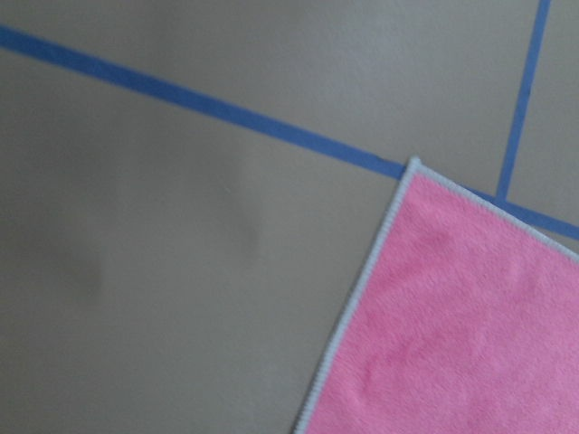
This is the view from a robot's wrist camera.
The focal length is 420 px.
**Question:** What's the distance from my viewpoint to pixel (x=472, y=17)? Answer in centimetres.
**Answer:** 28.1 centimetres.

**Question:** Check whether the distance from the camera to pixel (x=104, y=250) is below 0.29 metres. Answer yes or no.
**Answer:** Yes.

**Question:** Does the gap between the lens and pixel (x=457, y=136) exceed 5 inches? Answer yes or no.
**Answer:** Yes.

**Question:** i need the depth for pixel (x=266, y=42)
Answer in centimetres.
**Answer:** 23.6 centimetres.

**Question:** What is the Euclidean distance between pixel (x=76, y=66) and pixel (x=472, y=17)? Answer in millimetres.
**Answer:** 247 millimetres.

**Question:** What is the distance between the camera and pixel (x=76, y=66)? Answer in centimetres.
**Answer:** 20.4 centimetres.

